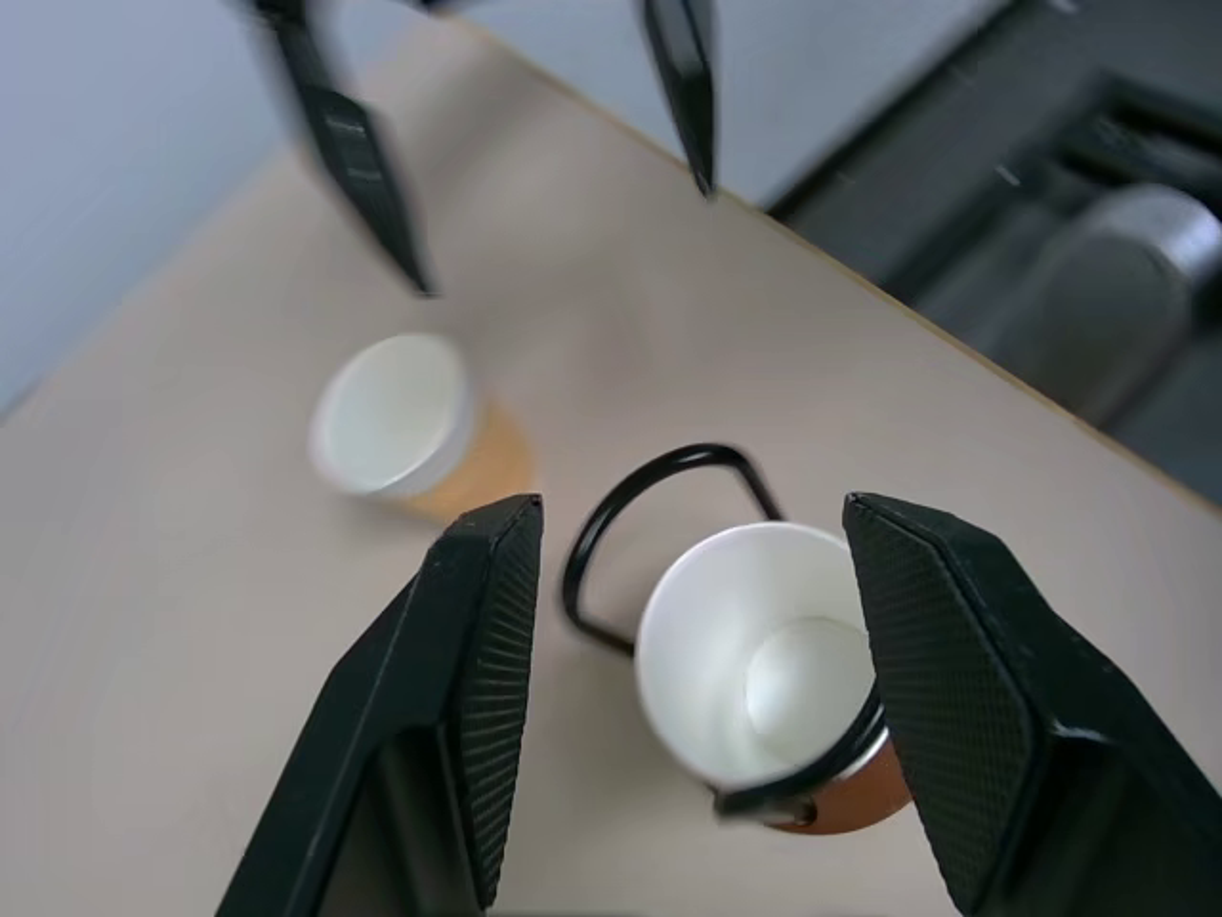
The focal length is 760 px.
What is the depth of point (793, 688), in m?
0.259
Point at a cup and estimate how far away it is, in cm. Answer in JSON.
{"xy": [413, 383], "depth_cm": 31.2}
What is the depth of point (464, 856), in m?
0.067
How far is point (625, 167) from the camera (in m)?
0.419
